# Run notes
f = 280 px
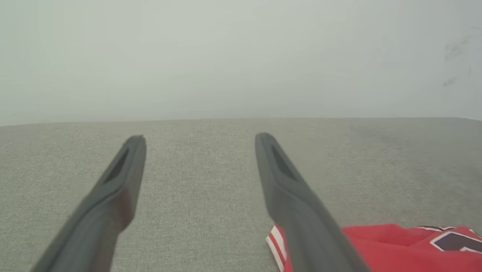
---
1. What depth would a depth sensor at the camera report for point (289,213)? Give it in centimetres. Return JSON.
{"result_cm": 7.7}
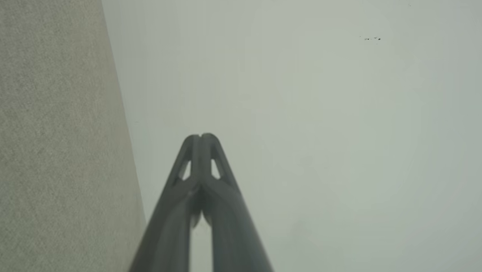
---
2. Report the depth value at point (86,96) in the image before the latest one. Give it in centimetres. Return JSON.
{"result_cm": 61.7}
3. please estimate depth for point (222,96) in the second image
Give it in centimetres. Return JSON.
{"result_cm": 67.9}
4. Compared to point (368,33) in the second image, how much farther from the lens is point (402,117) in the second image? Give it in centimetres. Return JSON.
{"result_cm": 13.3}
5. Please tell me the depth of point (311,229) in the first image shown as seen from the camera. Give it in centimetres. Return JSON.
{"result_cm": 7.1}
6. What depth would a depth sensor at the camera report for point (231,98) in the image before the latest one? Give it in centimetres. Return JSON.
{"result_cm": 69.1}
